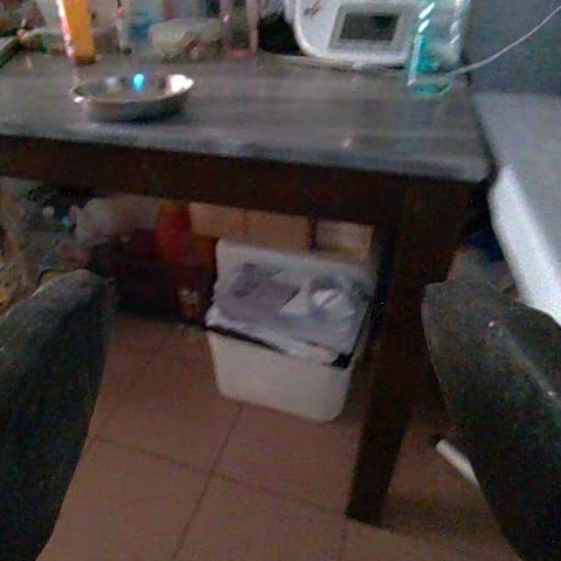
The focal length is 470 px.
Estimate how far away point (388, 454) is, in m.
0.72
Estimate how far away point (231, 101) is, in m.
0.63
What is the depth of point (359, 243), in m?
1.04
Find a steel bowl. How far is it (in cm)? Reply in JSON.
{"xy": [136, 90], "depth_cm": 62.3}
